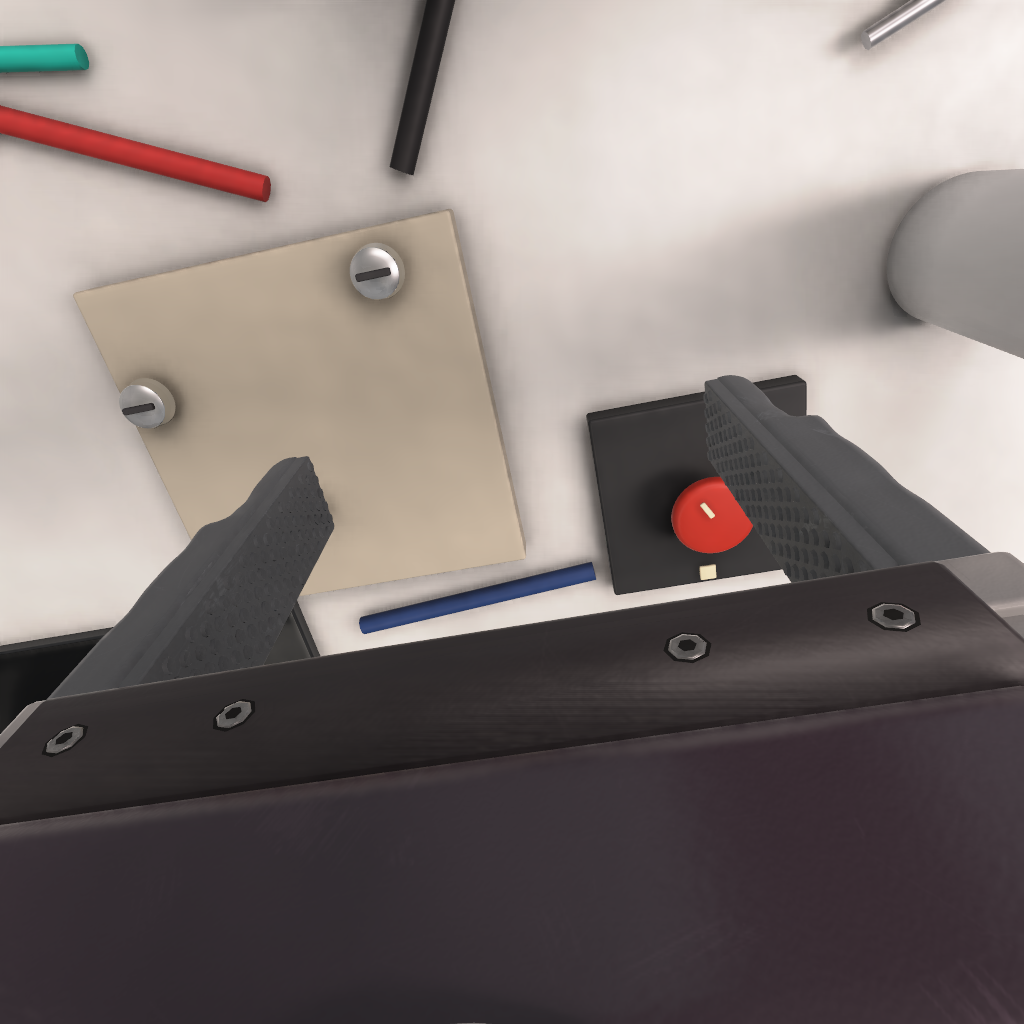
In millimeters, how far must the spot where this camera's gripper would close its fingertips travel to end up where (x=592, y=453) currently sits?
198

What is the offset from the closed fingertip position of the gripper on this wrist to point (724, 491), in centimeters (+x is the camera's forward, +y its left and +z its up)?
(16.6, -11.6, -0.4)

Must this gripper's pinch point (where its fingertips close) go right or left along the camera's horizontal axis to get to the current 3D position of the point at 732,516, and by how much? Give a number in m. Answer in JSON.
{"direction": "right", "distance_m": 0.122}

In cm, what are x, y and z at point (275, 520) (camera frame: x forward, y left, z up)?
(15.8, 5.7, -0.2)

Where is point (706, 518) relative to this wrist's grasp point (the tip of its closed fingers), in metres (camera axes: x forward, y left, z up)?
(0.174, -0.108, -0.019)

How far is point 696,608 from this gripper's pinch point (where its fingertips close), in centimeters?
11.7

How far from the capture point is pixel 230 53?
30.0cm

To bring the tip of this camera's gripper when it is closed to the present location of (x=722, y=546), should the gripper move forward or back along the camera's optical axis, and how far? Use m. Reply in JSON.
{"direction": "forward", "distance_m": 0.182}

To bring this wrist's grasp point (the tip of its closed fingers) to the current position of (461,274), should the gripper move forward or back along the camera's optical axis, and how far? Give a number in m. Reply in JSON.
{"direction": "forward", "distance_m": 0.141}

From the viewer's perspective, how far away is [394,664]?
0.07 meters

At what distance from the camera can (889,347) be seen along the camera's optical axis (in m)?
0.36

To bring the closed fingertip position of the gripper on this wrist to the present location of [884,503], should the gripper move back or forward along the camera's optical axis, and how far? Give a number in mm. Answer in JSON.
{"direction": "back", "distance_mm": 82}

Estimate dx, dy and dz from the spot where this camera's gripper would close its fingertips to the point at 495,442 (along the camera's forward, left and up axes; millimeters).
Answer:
(181, 8, 24)

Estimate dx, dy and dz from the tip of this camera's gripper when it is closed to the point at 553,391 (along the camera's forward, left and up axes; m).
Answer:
(0.185, -0.025, 0.053)

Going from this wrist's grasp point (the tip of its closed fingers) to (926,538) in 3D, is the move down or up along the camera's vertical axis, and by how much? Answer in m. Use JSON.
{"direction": "down", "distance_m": 0.019}

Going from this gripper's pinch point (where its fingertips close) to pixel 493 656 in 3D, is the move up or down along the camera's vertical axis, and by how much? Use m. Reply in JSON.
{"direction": "down", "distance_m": 0.032}

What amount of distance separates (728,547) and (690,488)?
43 mm

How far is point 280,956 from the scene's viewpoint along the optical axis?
4.7cm

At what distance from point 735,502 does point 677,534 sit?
0.04 metres
